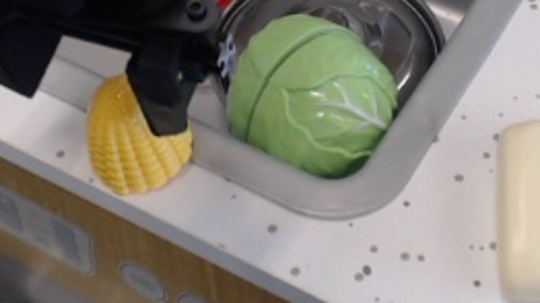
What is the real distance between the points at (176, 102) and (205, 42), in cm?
2.5
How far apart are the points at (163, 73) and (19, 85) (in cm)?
7.6
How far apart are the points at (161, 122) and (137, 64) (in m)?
0.036
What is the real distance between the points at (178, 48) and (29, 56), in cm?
7.7
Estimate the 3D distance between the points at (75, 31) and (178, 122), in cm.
4.2
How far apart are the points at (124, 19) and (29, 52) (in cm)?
7.6
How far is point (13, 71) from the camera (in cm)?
39.7
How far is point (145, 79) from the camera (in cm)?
35.6
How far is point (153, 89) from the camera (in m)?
0.361
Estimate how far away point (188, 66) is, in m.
0.363
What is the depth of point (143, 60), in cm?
35.2
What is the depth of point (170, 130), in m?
0.390
